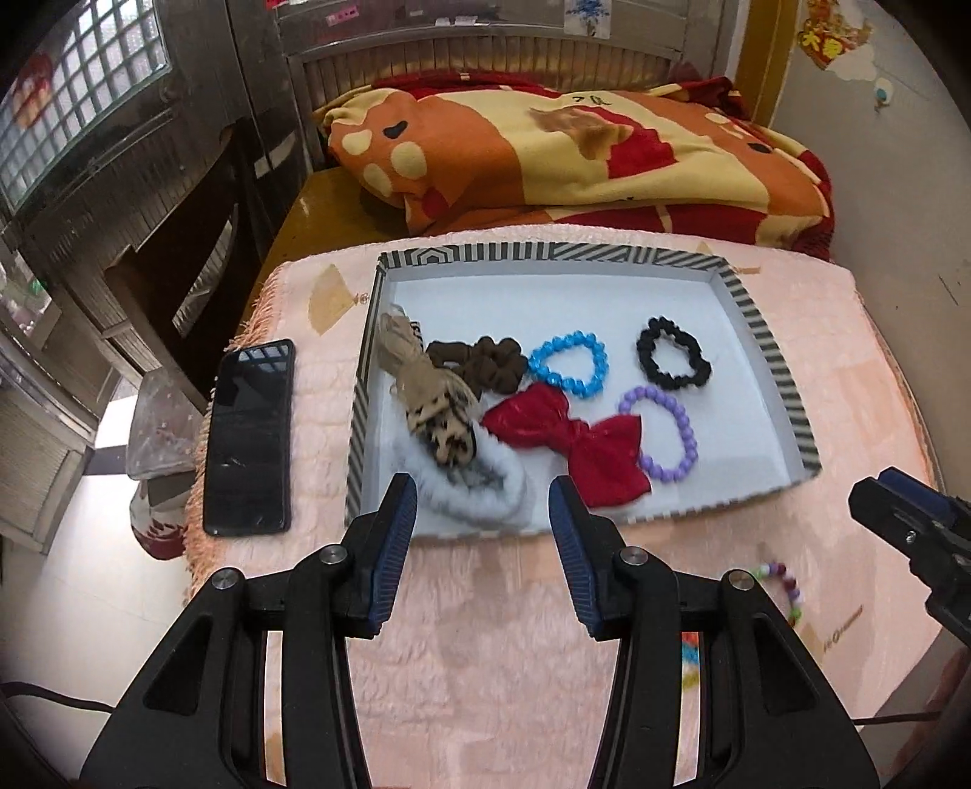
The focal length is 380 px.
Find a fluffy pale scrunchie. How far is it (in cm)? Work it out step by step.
Location: (487, 491)
Endpoints: (396, 469), (525, 475)
Size in the image = √((525 - 396)² + (475 - 469)²) = 129 px
Physical size ≈ 6.8 cm
Distance = focal length × physical size / size in the image = 380 × 6.8 / 129 = 20.0 cm
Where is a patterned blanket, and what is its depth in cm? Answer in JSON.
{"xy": [470, 152], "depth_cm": 26.6}
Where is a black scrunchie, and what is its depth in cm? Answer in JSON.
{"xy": [659, 327], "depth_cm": 27.6}
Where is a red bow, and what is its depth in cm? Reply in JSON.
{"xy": [534, 417], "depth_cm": 23.0}
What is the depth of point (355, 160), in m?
0.28
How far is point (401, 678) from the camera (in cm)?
16.9
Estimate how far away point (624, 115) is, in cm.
32.2
